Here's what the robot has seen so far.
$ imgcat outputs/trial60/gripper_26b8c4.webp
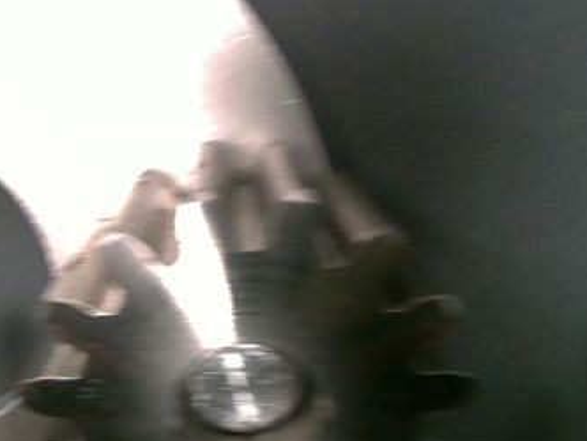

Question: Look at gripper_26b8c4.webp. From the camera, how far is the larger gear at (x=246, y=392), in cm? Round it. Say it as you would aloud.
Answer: Eight centimetres.

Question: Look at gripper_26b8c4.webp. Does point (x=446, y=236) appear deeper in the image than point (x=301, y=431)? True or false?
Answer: True.

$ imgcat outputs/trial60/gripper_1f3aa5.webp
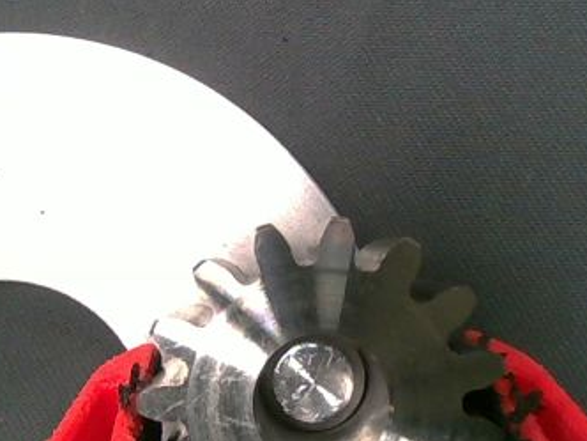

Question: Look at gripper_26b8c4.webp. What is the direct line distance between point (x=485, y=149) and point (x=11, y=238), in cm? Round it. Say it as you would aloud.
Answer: Eight centimetres.

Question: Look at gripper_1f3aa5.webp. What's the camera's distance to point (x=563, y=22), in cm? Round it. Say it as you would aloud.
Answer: Thirteen centimetres.

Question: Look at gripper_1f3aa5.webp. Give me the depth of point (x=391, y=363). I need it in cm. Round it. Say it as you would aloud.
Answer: Eight centimetres.

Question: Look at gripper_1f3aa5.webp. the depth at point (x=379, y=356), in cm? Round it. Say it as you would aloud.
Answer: Eight centimetres.

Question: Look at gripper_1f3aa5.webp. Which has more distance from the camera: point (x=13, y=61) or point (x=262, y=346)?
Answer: Point (x=13, y=61).

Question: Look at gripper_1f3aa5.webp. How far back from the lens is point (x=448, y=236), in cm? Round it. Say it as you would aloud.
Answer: Thirteen centimetres.

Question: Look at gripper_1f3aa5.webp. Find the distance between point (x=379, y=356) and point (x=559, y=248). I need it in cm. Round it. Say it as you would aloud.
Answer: Seven centimetres.

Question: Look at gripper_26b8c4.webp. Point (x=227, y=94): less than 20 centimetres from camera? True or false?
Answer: True.

